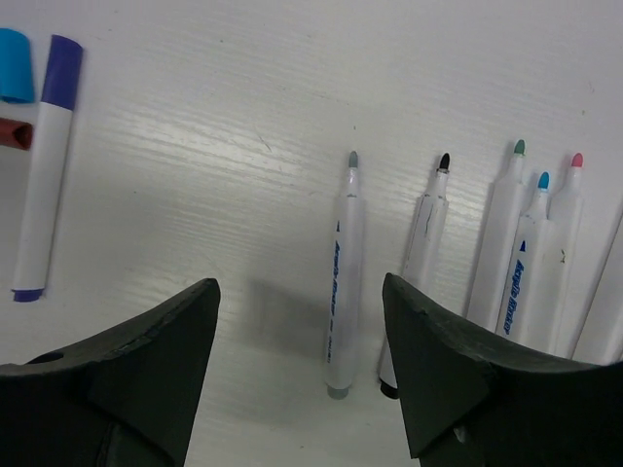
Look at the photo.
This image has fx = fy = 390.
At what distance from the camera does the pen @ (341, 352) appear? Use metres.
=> 0.177
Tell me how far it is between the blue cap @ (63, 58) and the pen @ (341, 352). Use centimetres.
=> 18.0
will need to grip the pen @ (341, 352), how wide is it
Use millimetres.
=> 13
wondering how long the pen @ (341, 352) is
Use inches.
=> 4.5
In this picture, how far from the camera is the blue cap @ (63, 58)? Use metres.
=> 0.168
